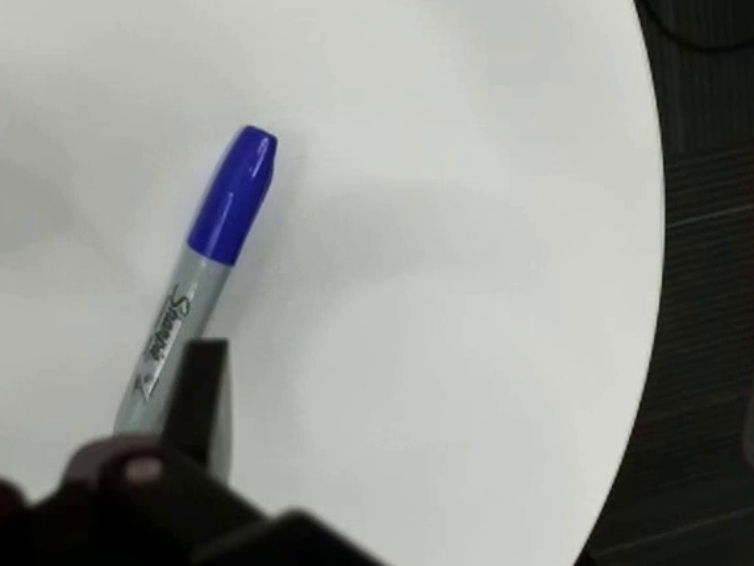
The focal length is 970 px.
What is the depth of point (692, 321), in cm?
134.1
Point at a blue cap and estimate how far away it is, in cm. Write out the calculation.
Location: (237, 192)
Opposite edges: (208, 258), (264, 132)
Span in the image = sqrt((264 - 208)^2 + (258 - 132)^2) = 138 px
Physical span: about 4.9 cm
Distance from the camera = focal length * physical span / span in the image = 970 * 4.9 / 138 = 34.4 cm
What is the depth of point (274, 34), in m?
0.351
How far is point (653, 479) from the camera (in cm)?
139.7
